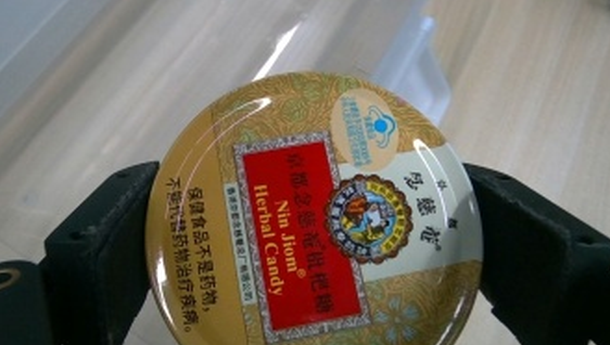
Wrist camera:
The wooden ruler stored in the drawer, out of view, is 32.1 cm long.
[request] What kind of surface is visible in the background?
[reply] A light wood-grain surface
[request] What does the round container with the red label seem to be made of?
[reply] It seems to be made of shiny printed metal.
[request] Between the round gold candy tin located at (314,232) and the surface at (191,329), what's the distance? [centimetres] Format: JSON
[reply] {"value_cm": 3.0}
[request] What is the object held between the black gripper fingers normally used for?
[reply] It is normally used for holding herbal candy.
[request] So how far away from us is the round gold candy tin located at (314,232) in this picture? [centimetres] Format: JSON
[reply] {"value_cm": 8.0}
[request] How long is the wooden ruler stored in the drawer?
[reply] 32.1 cm
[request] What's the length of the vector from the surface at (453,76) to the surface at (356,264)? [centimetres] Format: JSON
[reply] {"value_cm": 23.9}
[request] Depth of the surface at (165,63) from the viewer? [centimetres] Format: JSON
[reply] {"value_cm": 27.0}
